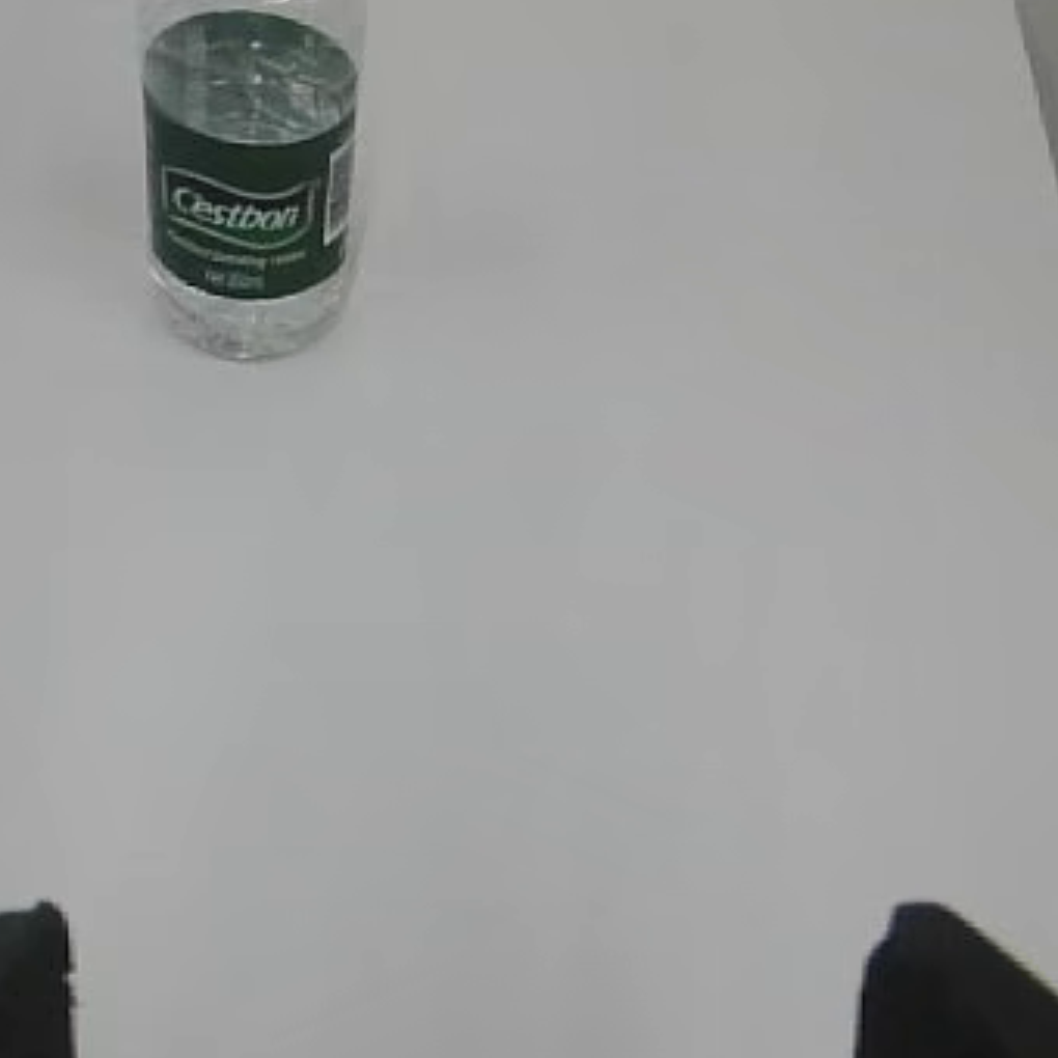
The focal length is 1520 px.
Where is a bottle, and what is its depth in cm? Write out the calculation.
Pixel: (250, 29)
Opposite edges: (150, 155), (353, 155)
Size in the image = 353 - 150 = 203 px
True size ≈ 5.5 cm
Distance from the camera = focal length × true size / size in the image = 1520 × 5.5 / 203 = 41.2 cm
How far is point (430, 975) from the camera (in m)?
0.362
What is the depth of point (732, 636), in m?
0.434
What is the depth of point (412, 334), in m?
0.489
